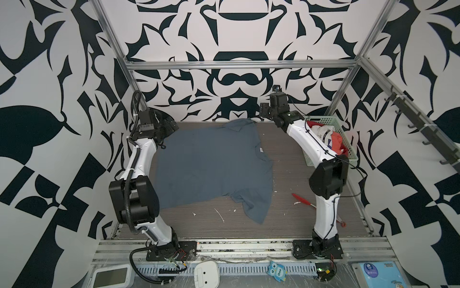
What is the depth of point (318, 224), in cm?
65.4
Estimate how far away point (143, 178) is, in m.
0.466
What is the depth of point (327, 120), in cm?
117.9
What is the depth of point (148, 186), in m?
0.477
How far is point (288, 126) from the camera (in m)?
0.652
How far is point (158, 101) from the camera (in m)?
1.149
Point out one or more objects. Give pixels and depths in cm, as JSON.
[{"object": "white tablet screen device", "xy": [113, 274], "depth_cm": 85.8}, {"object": "horizontal aluminium frame bar", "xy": [127, 61], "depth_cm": 93.6}, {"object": "aluminium base rail", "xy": [108, 250], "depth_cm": 76.7}]
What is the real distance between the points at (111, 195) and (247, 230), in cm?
57.7
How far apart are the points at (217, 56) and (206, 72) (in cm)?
11.0
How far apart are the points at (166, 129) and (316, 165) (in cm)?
61.4
